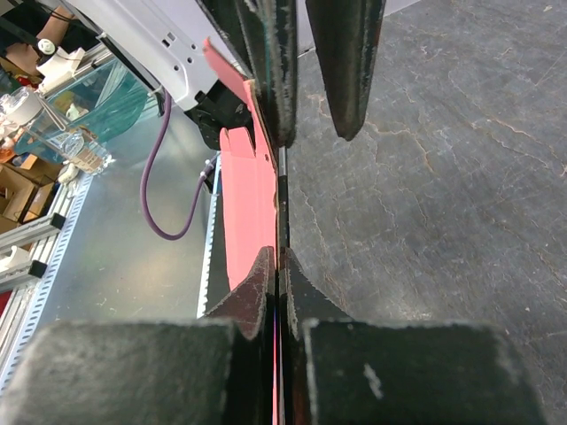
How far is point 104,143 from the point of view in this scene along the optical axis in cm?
82.5

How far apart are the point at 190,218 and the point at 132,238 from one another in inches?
5.01

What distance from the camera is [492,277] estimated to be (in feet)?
1.023

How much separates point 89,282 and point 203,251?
9.15 inches

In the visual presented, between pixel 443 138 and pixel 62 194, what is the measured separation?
0.798 metres

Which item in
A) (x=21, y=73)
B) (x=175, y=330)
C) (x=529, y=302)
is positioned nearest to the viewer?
(x=175, y=330)

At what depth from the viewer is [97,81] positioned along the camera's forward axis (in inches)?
46.09

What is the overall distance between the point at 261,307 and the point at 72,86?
1.402 meters

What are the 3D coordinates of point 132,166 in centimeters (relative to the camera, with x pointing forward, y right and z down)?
(71.2, -30.8, -9.7)

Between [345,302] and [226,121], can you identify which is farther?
[226,121]

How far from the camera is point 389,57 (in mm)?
531

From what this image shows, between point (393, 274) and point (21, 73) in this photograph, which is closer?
point (393, 274)

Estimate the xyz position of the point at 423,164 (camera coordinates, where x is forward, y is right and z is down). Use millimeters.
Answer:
(405, 167, -57)

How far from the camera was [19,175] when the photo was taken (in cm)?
249.0

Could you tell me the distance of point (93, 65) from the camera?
1.166 meters

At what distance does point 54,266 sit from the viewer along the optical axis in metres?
0.647

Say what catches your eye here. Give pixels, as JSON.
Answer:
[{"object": "pink card", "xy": [248, 204]}]

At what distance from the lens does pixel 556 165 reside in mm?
337
